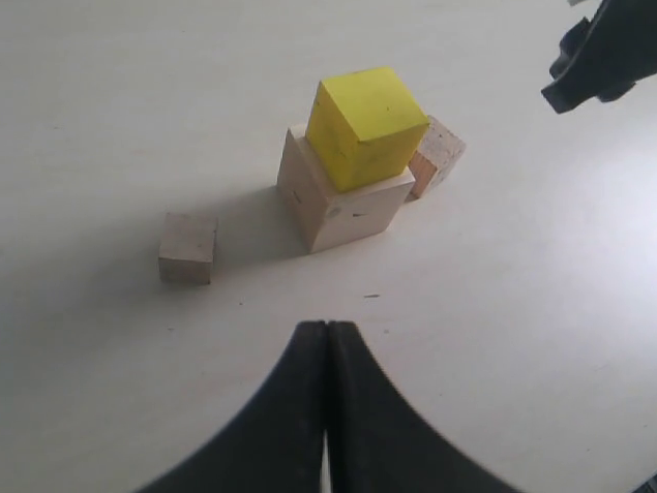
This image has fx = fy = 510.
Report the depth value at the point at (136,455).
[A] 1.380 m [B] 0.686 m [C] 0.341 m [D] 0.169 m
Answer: C
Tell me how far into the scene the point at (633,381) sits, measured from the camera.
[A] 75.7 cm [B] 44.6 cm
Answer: B
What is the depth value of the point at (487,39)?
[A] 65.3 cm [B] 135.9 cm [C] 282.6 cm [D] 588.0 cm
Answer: A
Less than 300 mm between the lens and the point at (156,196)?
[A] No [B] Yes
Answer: A
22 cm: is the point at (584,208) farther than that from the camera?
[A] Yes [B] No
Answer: A
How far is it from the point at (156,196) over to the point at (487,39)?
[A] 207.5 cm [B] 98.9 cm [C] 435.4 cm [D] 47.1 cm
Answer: D
